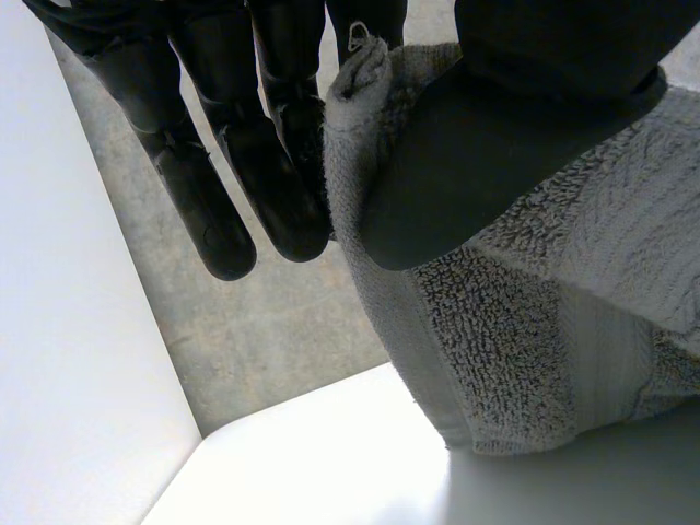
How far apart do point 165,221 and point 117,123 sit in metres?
0.154

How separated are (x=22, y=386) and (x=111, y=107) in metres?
0.416

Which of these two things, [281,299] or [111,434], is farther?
[281,299]

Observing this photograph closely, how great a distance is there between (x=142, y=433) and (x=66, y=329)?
0.473 feet

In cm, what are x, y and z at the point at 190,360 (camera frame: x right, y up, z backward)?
(-22.8, -13.4, -60.8)

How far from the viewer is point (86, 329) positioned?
44.5 cm

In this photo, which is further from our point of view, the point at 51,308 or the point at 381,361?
the point at 381,361

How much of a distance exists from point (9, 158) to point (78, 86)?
23.1cm

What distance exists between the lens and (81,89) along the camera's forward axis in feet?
1.952

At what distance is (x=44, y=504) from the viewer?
326 millimetres

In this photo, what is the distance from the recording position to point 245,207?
1.996 ft

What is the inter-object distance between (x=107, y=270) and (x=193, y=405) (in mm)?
223

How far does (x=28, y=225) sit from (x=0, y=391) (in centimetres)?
16.8

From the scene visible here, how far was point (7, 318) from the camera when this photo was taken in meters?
0.351

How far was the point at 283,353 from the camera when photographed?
616mm

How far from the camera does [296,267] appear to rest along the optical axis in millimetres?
616

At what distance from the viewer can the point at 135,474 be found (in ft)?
1.430

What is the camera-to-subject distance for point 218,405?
0.610 meters

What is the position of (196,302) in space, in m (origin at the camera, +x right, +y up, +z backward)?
(-0.220, -0.052, -0.609)

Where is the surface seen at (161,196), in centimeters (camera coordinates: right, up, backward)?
(-26.9, 9.9, -60.6)

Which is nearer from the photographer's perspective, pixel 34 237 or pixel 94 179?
pixel 34 237
